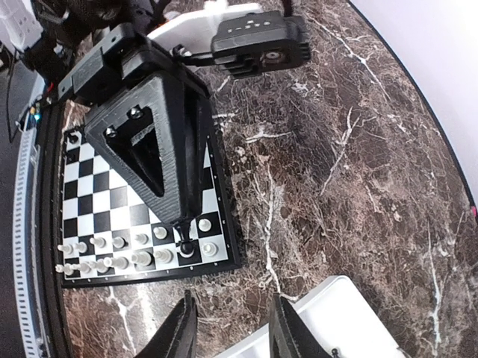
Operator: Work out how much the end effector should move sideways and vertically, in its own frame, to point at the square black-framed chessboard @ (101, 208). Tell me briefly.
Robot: Shift 195 millimeters left and 101 millimeters down.
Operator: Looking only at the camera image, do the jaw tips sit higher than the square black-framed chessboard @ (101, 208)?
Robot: No.
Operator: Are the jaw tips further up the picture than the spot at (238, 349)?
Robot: Yes.
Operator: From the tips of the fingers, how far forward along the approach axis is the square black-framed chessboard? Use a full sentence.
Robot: The remaining forward travel before the fingers are even with the square black-framed chessboard is 231 millimeters.
